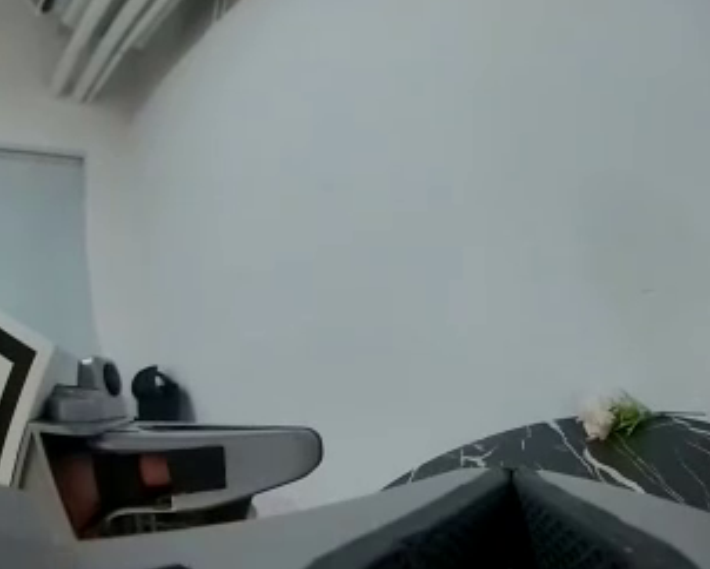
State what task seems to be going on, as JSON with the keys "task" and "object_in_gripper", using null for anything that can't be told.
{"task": null, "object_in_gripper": null}
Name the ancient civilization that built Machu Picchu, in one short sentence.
Machu Picchu was built by the Inca.
Give the 3D distance separating the point at (426,443) and the point at (330,431).
41.8 cm
How far is the point at (222,370) from the table at (694,478)?
184.5 cm
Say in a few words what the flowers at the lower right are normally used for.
Decoration
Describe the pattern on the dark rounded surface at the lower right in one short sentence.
It has white, marble-like veins running across it.
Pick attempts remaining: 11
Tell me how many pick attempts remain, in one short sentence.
There are 11 pick attempts remaining.
Checking: how far is the table at (694,478) from my camera right now?
35.7 cm
